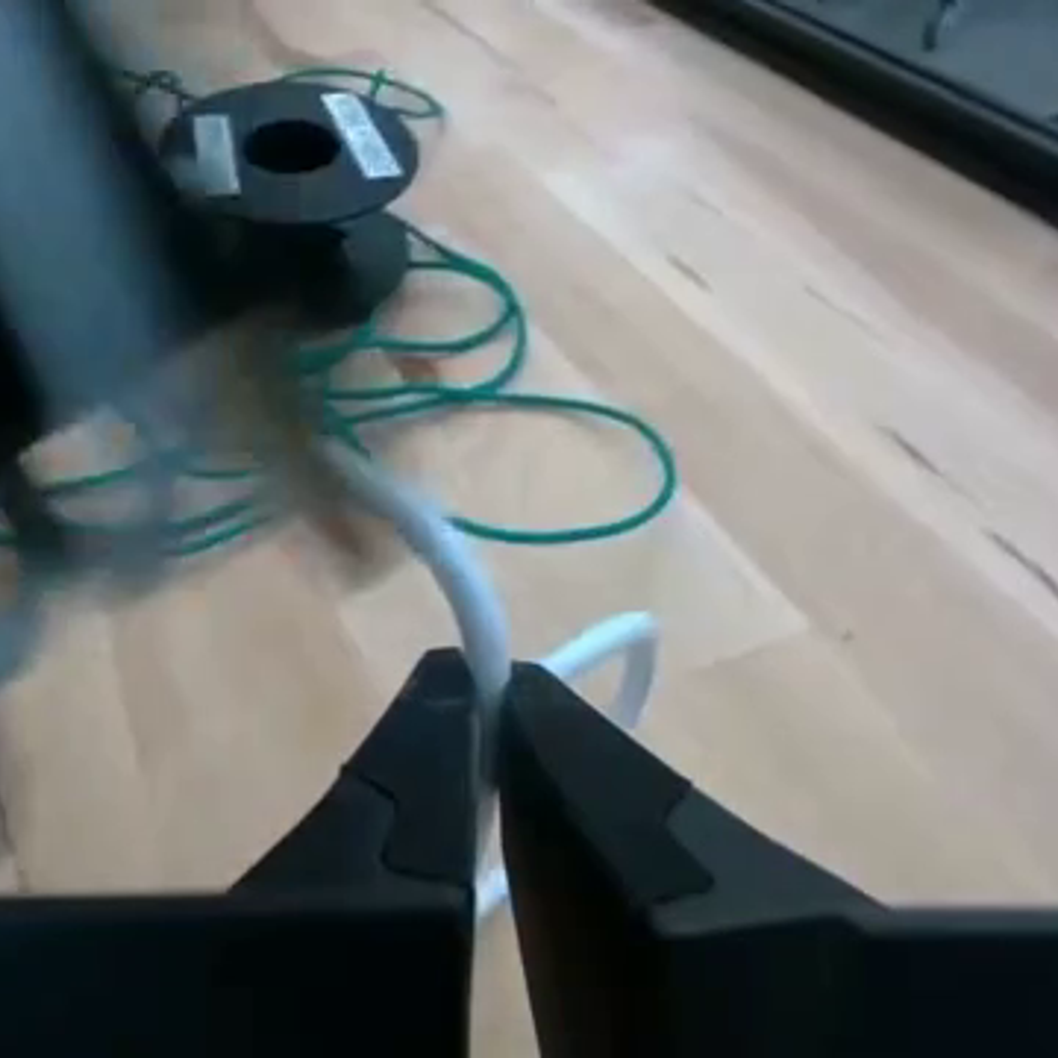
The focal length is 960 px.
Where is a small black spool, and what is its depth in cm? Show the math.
Location: (292, 151)
Opposite edges: (227, 91), (403, 268)
Size in the image = sqrt((403 - 227)**2 + (268 - 91)**2) = 250 px
True size ~ 6.9 cm
Distance from the camera = focal length * true size / size in the image = 960 * 6.9 / 250 = 26.5 cm
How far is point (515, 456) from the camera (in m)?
0.228
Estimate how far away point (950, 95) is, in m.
0.332
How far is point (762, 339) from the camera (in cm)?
26.2
